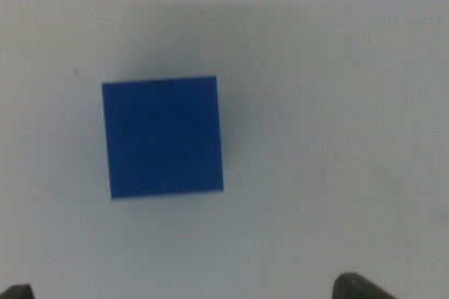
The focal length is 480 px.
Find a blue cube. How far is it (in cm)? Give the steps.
Location: (163, 127)
Endpoints: (158, 80), (167, 193)
Apparent size = √((167 - 158)² + (193 - 80)²) = 113 px
Physical size ≈ 4.9 cm
Depth = focal length · physical size / apparent size = 480 · 4.9 / 113 = 20.8 cm
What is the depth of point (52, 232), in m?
0.262
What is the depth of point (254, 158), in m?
0.264
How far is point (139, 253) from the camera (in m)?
0.266
